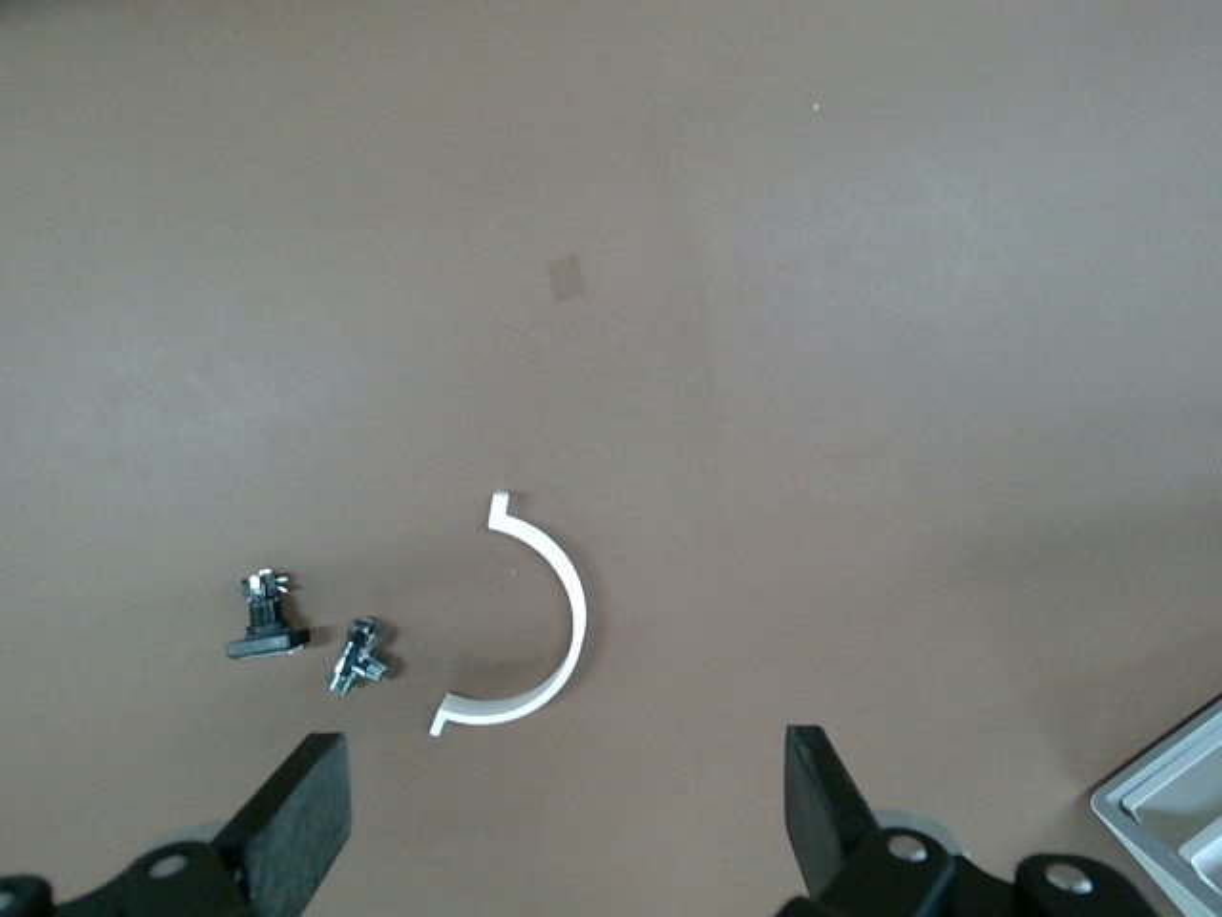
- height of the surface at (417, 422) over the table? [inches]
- Relative to the table, the height of the surface at (417, 422) is 0.0 inches.
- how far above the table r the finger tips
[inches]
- The tool tip's height over the table is 15.5 inches.
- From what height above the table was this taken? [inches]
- The lens's height over the table is 21.7 inches.
